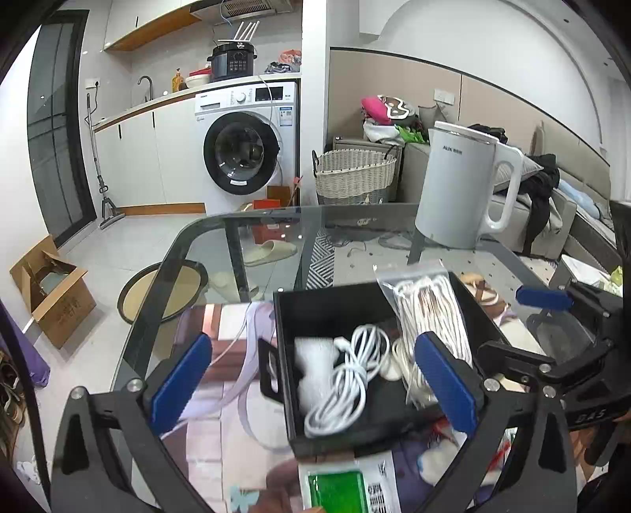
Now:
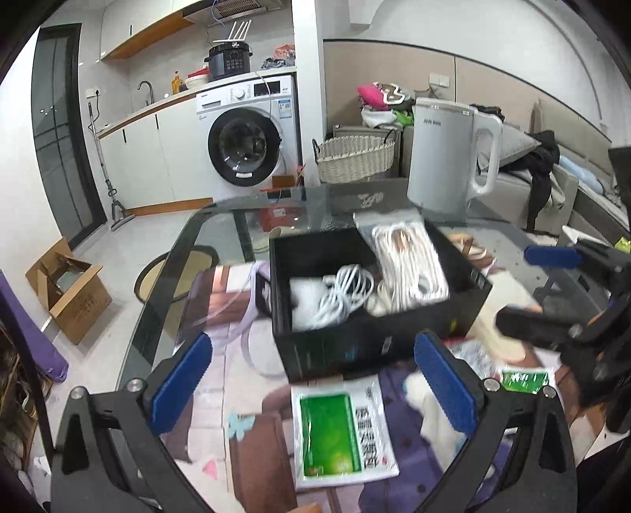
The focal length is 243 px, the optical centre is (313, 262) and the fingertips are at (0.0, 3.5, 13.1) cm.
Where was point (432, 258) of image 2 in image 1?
[457, 321]
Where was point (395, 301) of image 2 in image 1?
[417, 373]
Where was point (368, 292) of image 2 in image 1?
[383, 355]
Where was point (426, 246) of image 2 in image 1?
[451, 308]
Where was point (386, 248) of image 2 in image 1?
[411, 310]
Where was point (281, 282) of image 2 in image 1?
[287, 345]
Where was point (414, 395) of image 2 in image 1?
[431, 473]
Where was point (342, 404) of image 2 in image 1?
[354, 481]
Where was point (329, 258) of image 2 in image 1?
[340, 312]
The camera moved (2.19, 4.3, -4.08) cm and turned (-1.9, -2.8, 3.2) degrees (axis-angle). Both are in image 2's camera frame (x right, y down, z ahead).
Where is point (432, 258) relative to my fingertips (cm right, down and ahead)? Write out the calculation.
Same point in image 1: (457, 321)
Lens distortion: too large to triangulate
Estimated depth ≈ 21.3 cm
Right of the camera ≈ 11.3 cm
Down from the camera ≈ -0.4 cm
From the fingertips = (right, down, depth) − fingertips = (11.3, -0.4, 21.3) − (0.0, 3.5, 13.1) = (11.3, -3.9, 8.2) cm
Would the fingertips close on that exact spot? no
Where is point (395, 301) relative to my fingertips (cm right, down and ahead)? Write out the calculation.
Same point in image 1: (417, 373)
Lens distortion: too large to triangulate
Estimated depth ≈ 20.2 cm
Right of the camera ≈ 7.1 cm
Down from the camera ≈ 3.4 cm
From the fingertips = (right, down, depth) − fingertips = (7.1, 3.4, 20.2) − (0.0, 3.5, 13.1) = (7.1, -0.1, 7.1) cm
Would the fingertips close on that exact spot? no
